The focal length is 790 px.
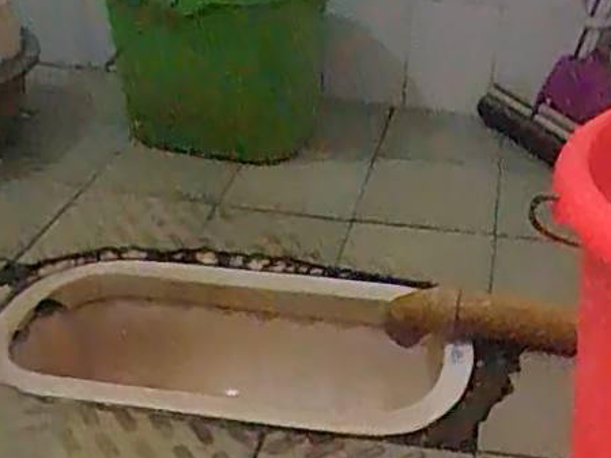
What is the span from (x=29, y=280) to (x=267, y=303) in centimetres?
30.8

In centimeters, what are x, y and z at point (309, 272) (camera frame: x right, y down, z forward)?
(0.6, 5.7, 102.5)

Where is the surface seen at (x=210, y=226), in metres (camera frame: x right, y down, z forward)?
(-0.136, -0.004, 1.135)

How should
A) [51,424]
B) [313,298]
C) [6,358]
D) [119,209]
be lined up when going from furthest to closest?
[119,209] > [313,298] > [6,358] > [51,424]

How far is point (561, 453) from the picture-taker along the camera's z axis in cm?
70.9

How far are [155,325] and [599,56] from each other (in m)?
0.774

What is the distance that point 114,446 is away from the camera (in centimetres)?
76.2

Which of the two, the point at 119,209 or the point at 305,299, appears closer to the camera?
the point at 305,299

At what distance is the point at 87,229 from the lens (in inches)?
44.89

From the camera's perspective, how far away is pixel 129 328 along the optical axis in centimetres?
108.7

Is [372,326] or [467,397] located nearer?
[467,397]

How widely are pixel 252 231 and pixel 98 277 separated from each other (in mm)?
215

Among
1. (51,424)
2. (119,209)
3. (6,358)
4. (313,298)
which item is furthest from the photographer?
(119,209)

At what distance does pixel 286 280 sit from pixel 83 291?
0.905ft

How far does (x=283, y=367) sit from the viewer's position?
1.067 metres

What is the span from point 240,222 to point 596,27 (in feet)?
1.917

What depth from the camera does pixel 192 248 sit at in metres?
1.103

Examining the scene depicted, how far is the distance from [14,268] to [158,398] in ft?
1.064

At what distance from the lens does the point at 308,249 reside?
3.577 feet

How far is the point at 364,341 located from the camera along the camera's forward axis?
3.316 feet

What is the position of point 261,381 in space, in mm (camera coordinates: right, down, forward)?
(-59, 209, 1080)

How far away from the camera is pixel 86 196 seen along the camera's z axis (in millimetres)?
1061

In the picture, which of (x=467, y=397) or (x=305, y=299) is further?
(x=305, y=299)
